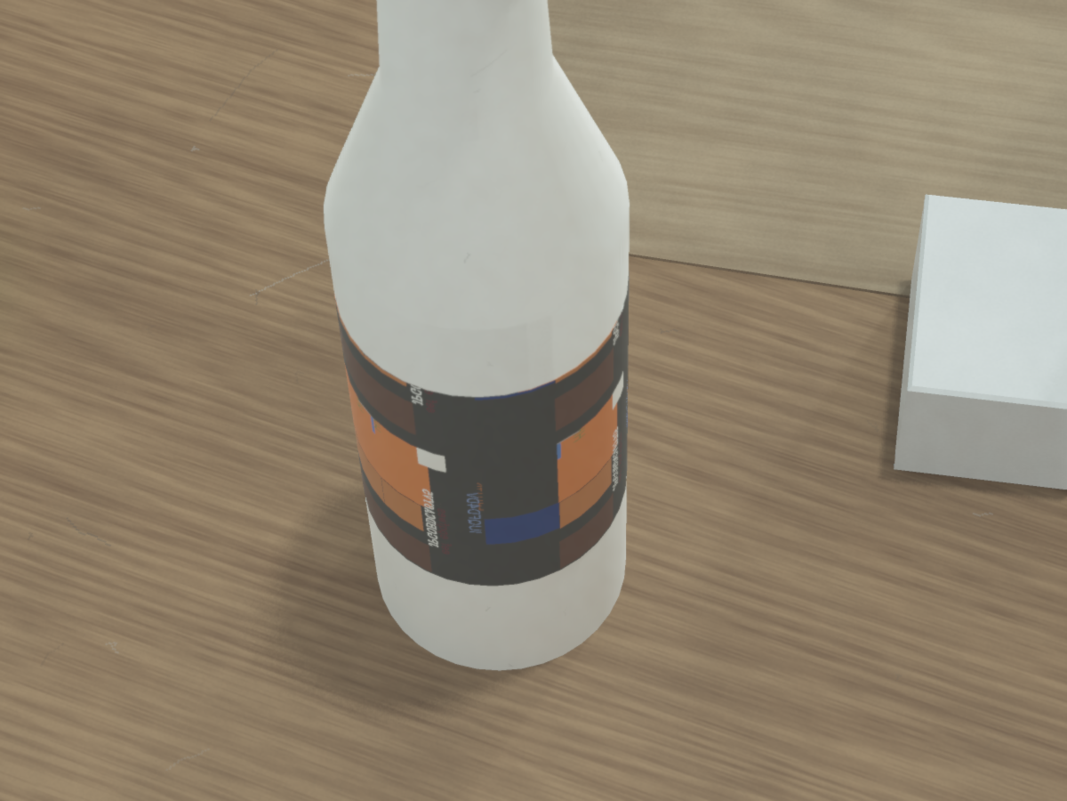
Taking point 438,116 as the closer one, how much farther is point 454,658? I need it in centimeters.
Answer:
around 14.2 centimetres
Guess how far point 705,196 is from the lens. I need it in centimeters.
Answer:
around 67.6 centimetres
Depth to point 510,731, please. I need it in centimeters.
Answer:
around 59.2 centimetres
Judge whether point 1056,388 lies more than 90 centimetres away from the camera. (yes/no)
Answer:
no
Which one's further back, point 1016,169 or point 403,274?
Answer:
point 1016,169
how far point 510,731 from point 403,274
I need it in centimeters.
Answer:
around 14.9 centimetres
